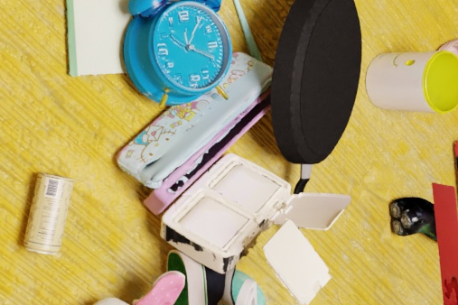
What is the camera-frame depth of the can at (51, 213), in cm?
85.8
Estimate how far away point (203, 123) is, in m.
0.91
